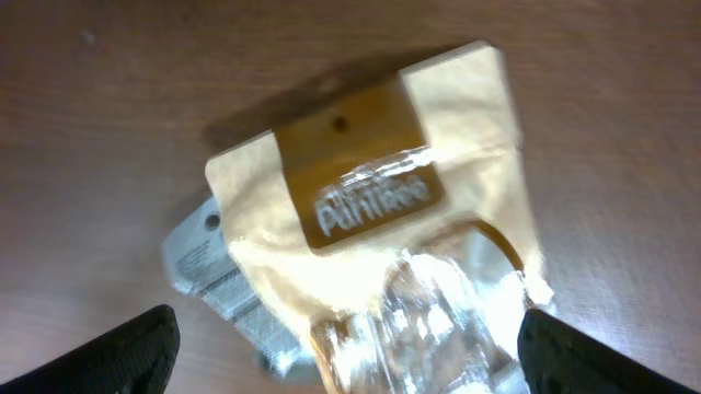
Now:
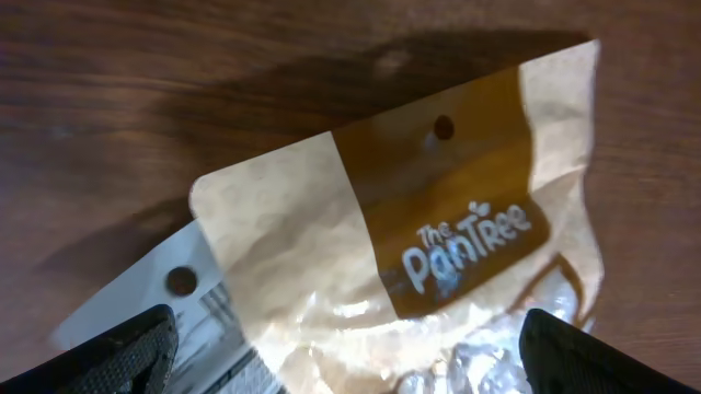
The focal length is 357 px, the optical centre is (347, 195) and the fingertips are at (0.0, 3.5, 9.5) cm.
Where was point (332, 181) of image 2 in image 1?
[272, 160]
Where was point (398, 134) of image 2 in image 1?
[310, 131]
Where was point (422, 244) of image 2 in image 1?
[333, 204]
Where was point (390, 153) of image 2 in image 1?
[309, 145]
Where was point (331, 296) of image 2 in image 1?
[269, 229]
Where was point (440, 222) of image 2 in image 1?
[347, 190]
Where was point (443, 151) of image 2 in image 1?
[341, 140]
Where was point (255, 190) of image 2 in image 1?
[235, 167]
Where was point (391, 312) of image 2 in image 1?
[305, 245]
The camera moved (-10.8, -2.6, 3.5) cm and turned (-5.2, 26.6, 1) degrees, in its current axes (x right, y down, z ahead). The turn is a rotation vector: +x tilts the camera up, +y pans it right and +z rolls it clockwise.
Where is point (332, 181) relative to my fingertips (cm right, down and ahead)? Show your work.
Same point in image 1: (272, 160)
Lens distortion: small
With the camera's turn undone = (272, 160) rotated by (5.2, -26.6, -1) degrees = (59, 116)
Shift in x = 59 − 332 = -273 px
Pixels from centre = 59 − 347 = -288 px
Depth = (focal length × move right − pixels from centre × move ahead) / shift = (357 × (-10.8) − (-288) × 3.5) / (-273) = (-3855.6 − (-1008)) / (-273) = -2847.6 / (-273) = 10.4 cm
Right of the camera = (x − centre x) × depth / focal length = (332 − 347) × 10.4 / 357 = -0.4 cm
Down from the camera = (y − centre y) × depth / focal length = (181 − 195) × 10.4 / 357 = -0.4 cm
From the fingertips = (right, down, depth) − fingertips = (-0.4, -0.4, 10.4) − (0.0, 3.5, 9.5) = (-0.4, -3.9, 0.9) cm
Between the fingers? no
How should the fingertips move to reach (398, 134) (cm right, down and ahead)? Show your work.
Same point in image 1: (310, 131)
Lens distortion: small
With the camera's turn undone = (310, 131) rotated by (5.2, -26.6, -1) degrees = (114, 84)
Shift in x = 114 − 398 = -284 px
Pixels from centre = 114 − 347 = -233 px
Depth = (focal length × move right − pixels from centre × move ahead) / shift = (357 × (-10.8) − (-233) × 3.5) / (-284) = (-3855.6 − (-815.5)) / (-284) = -3040.1 / (-284) = 10.7 cm
Right of the camera = (x − centre x) × depth / focal length = (398 − 347) × 10.7 / 357 = 1.5 cm
Down from the camera = (y − centre y) × depth / focal length = (134 − 195) × 10.7 / 357 = -1.8 cm
From the fingertips = (right, down, depth) − fingertips = (1.5, -1.8, 10.7) − (0.0, 3.5, 9.5) = (1.5, -5.3, 1.2) cm
Between the fingers? no
